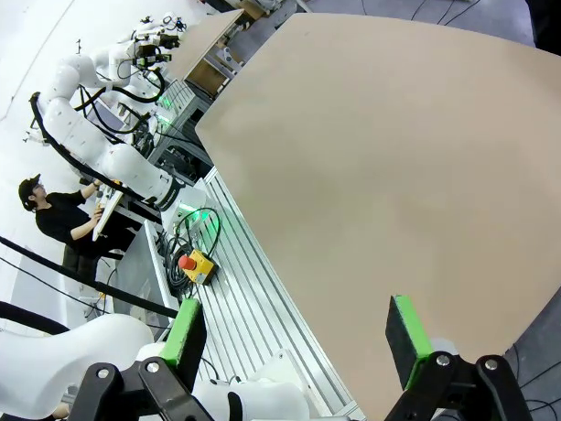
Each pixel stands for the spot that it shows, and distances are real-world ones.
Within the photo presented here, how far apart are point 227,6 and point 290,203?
528.9 cm

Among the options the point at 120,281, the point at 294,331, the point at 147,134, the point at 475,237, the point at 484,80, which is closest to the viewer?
the point at 475,237

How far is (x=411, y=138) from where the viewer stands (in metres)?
0.51

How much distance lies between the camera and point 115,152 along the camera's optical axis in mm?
930

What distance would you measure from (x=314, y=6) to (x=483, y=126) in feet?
11.96

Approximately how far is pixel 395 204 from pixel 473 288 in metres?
0.18

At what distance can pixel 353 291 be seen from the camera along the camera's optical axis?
1.520ft

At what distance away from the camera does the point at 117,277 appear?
1336mm

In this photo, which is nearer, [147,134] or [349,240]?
[349,240]

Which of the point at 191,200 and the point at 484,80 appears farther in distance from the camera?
the point at 191,200

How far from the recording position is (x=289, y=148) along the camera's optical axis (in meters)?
0.73

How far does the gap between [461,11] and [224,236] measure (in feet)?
6.84

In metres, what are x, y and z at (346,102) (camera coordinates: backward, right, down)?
(-0.667, 0.138, -0.229)

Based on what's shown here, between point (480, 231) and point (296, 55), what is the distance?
772 mm

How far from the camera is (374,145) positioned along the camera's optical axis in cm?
56.0

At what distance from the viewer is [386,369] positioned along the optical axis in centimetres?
37.5

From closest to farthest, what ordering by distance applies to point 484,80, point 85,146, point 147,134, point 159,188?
point 484,80, point 85,146, point 159,188, point 147,134

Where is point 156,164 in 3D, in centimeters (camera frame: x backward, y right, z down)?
(-210.1, -82.4, -30.9)

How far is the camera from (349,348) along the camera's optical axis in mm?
426

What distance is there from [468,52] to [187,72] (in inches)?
70.03

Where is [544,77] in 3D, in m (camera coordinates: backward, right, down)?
(-0.373, 0.412, -0.212)

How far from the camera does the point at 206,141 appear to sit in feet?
3.54

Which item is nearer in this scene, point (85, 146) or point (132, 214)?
point (85, 146)
